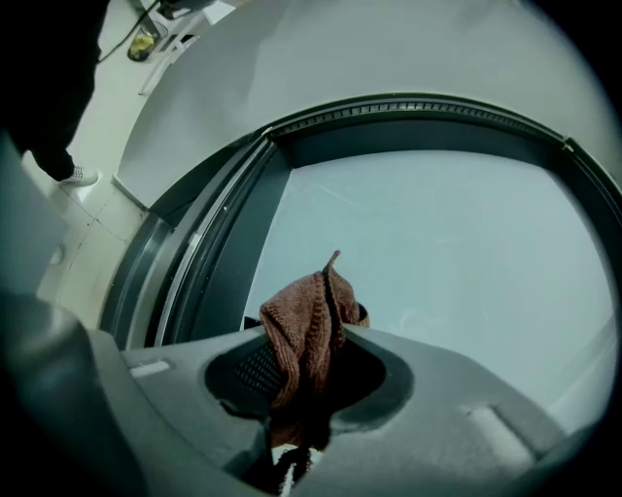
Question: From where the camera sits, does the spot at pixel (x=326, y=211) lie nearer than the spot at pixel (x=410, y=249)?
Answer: no

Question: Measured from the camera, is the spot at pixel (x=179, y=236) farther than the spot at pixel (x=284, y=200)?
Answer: no

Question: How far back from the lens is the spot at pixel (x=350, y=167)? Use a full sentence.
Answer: Judging by eye, the spot at pixel (x=350, y=167) is 0.231 m from the camera.

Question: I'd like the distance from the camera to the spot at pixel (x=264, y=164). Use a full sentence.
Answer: The image puts the spot at pixel (x=264, y=164) at a depth of 0.205 m.

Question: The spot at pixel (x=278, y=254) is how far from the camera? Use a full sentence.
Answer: Along the camera's viewing axis, the spot at pixel (x=278, y=254) is 0.171 m out.

